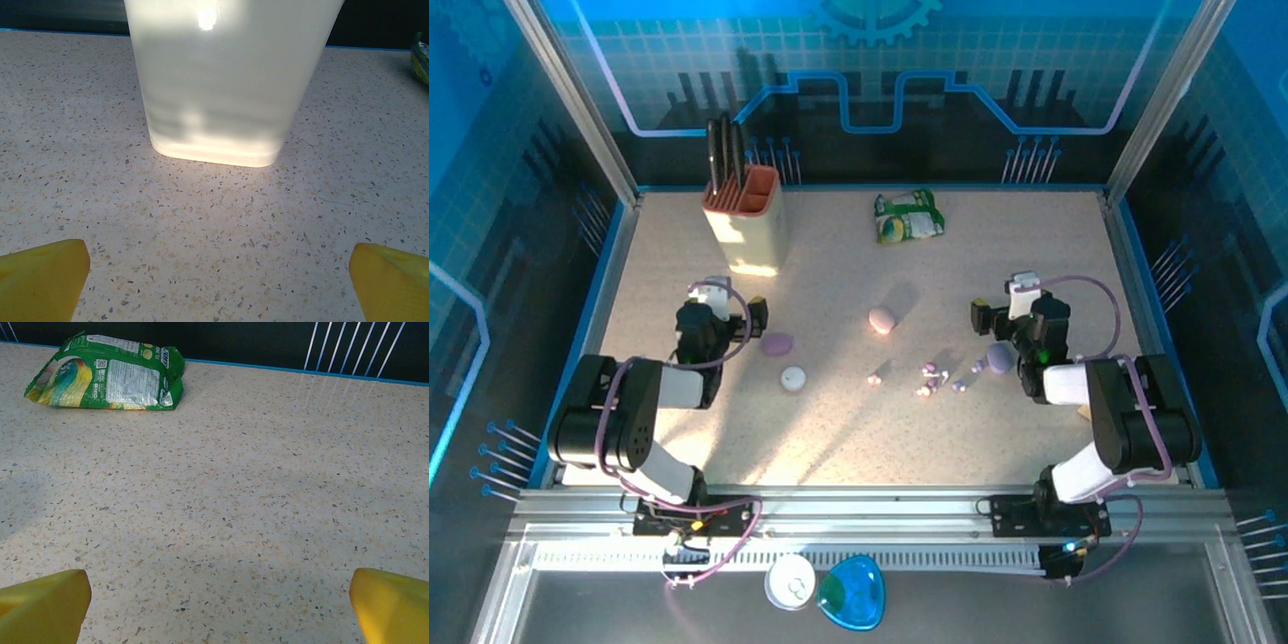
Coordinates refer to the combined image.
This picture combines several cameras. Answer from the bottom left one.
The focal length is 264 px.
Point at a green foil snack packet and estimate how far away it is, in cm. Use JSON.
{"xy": [107, 380], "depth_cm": 29.4}
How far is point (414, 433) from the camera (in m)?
0.288
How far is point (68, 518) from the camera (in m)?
0.203
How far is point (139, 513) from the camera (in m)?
0.208
